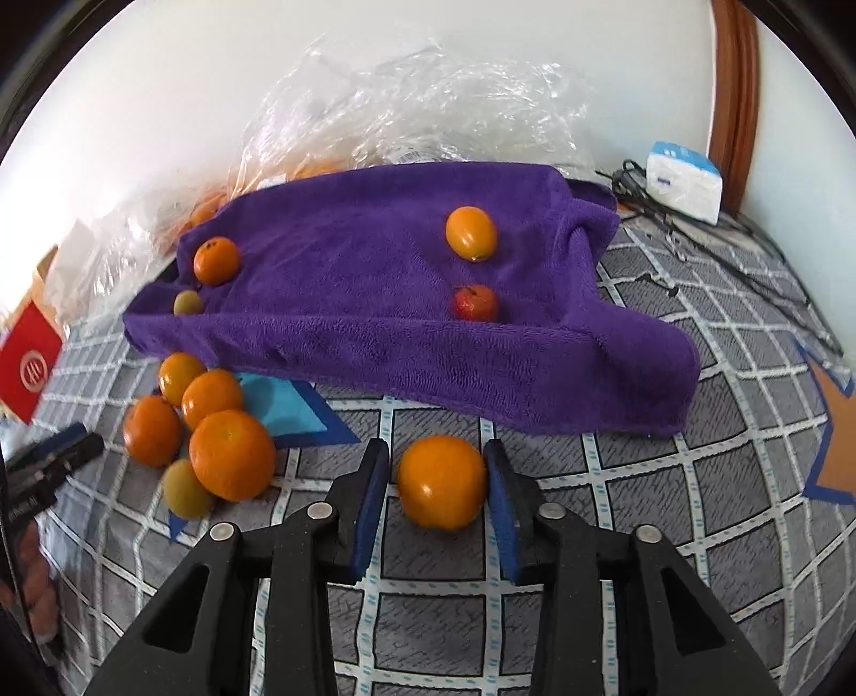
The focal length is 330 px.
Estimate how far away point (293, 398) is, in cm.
15.3
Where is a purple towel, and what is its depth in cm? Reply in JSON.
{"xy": [340, 293], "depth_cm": 19.4}
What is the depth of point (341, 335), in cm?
13.0
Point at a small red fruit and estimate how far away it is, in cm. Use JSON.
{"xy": [474, 303], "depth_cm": 14.9}
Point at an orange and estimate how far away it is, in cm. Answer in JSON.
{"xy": [441, 469], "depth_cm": 9.9}
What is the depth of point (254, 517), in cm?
11.4
